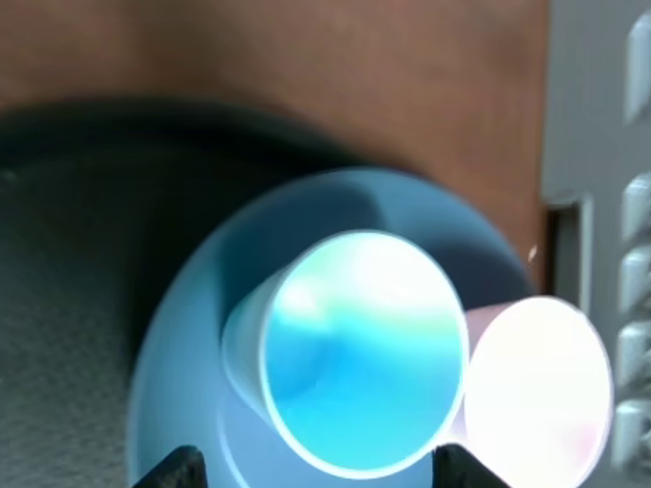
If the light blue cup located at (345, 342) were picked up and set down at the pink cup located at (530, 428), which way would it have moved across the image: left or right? Right.
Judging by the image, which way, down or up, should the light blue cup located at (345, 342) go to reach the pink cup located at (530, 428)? Down.
